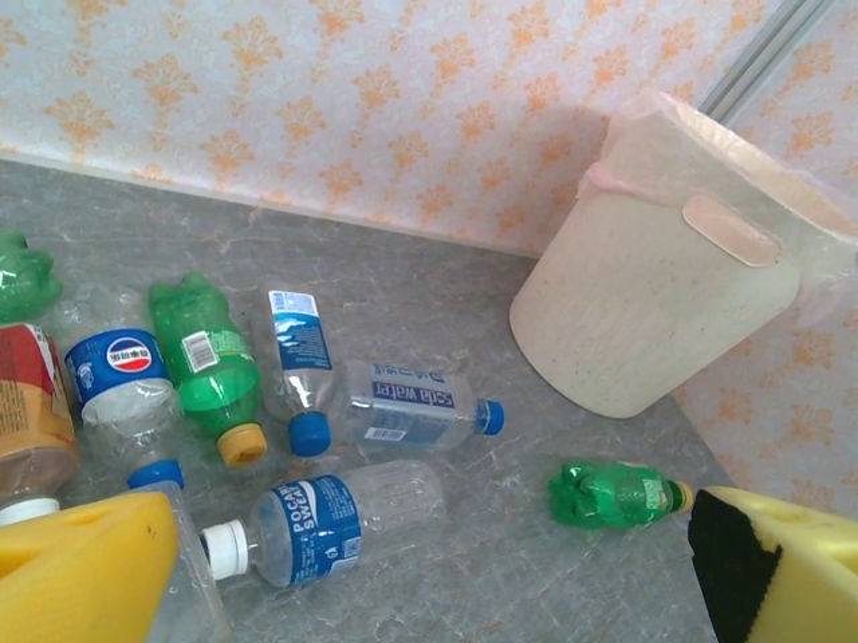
1. Should someone who says the Pepsi bottle at (121, 385) appears right of the gripper in the wrist camera view be corrected?
yes
2. After rotating this photo by 180 degrees, is the blue label at (319, 508) to the left or right of the Pepsi bottle at (121, 385)?
left
